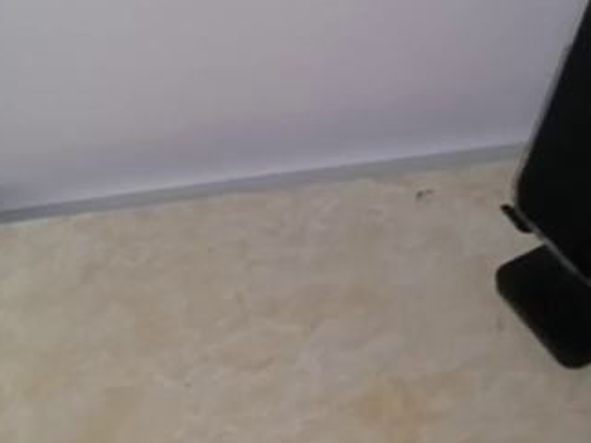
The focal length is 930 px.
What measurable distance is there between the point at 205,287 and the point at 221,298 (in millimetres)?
15

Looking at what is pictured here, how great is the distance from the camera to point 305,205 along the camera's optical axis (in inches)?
21.08

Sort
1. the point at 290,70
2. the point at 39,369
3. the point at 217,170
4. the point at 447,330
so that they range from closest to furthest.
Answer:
the point at 447,330 < the point at 39,369 < the point at 290,70 < the point at 217,170

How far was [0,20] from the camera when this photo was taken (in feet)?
1.729

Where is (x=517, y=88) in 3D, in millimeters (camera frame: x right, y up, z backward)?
(128, 77, -527)

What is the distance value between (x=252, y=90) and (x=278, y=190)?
2.41 inches

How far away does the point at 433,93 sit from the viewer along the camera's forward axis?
0.535 m

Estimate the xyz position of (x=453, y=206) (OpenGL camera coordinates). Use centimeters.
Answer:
(8.6, 0.8, -50.5)

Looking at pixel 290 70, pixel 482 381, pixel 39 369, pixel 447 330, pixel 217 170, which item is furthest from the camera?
pixel 217 170

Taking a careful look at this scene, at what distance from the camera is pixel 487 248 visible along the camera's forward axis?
47.5 centimetres

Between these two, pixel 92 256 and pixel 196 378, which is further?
pixel 92 256

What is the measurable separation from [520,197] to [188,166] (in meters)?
0.241

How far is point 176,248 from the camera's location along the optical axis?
0.533 metres

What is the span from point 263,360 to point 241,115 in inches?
6.63

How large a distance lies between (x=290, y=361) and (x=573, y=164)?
0.164m

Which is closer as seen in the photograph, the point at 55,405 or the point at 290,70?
the point at 55,405

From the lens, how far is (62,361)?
48.5 cm

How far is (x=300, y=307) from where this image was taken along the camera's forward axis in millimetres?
475

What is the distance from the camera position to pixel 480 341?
0.431 meters

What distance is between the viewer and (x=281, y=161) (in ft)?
1.897

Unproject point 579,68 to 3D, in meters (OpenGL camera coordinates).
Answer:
(0.120, 0.065, -0.382)

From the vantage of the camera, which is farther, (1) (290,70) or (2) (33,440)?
(1) (290,70)

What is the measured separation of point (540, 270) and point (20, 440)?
0.272 metres
